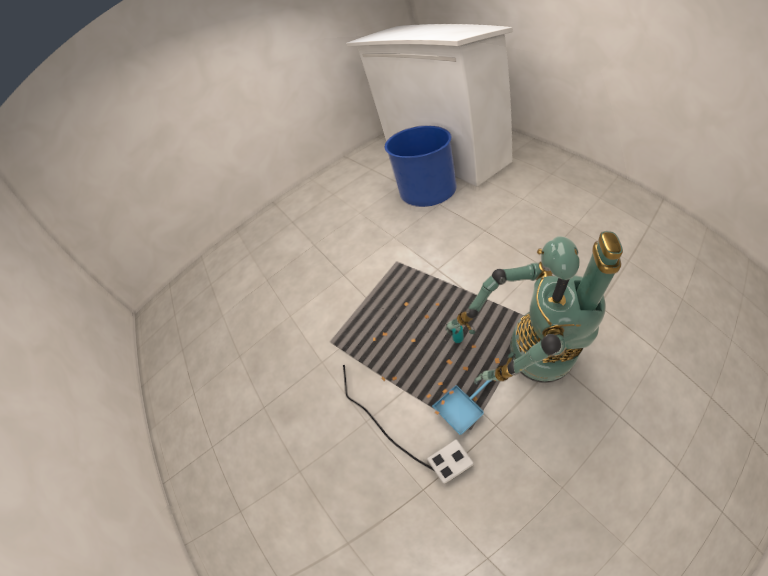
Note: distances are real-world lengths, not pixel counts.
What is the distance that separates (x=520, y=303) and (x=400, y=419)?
39.69 inches

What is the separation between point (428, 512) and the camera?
1309 mm

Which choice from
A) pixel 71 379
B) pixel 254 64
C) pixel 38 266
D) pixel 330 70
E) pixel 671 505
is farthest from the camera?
pixel 330 70

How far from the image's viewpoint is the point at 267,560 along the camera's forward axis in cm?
126.5

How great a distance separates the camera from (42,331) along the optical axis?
1329mm

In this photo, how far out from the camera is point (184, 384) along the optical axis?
2.15 meters

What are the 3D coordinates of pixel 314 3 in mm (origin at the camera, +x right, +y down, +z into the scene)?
(-687, -2810, 2237)

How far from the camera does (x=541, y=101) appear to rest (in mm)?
2523

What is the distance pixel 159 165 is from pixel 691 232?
4.73 meters

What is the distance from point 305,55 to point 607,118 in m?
2.92

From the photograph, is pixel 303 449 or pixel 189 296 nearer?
pixel 303 449

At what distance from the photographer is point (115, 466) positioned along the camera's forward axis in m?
1.34

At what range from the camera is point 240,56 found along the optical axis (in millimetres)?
2215

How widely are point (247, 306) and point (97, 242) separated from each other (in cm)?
182.6

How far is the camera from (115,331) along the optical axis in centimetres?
233.8

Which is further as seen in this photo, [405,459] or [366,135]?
[366,135]

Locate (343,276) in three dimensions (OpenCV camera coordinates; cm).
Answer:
(-30.3, -8.6, 238.5)

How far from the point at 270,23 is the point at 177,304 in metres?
2.90

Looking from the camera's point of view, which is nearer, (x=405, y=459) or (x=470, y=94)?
(x=405, y=459)

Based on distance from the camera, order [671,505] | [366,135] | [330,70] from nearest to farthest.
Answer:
[671,505] < [330,70] < [366,135]

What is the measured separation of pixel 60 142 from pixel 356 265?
116.14 inches

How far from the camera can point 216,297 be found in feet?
8.67

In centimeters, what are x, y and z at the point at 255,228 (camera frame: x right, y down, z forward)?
(-133.7, -61.9, 312.0)
